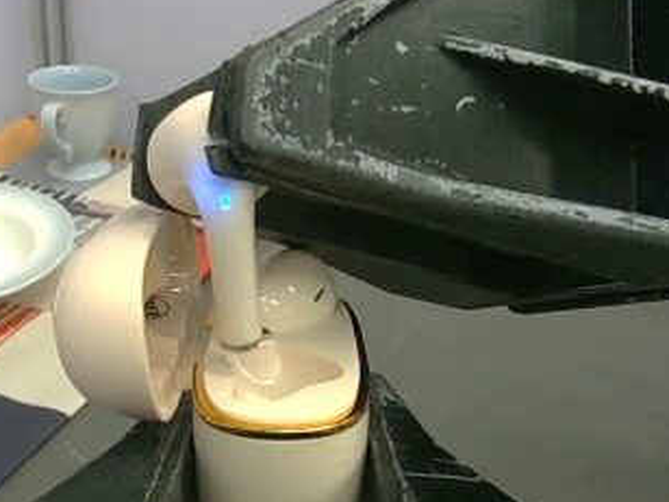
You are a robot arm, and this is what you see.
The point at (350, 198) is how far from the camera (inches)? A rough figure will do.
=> 4
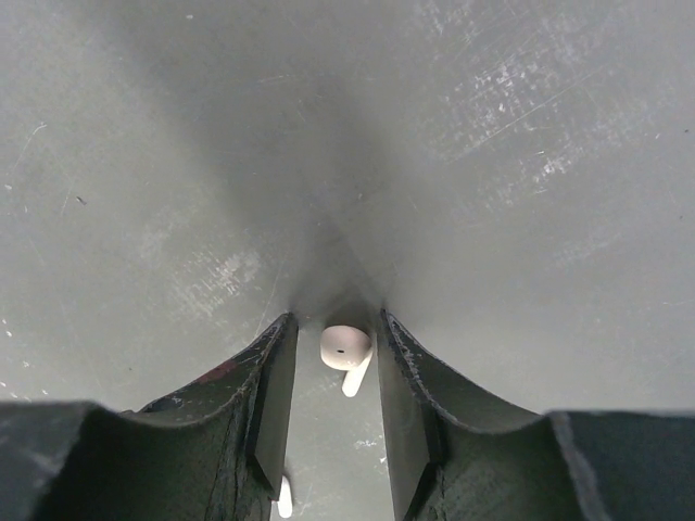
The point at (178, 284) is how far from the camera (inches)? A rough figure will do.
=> 6
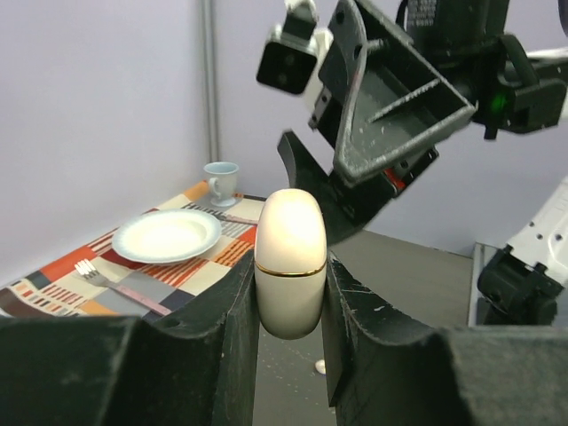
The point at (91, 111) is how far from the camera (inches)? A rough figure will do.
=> 27
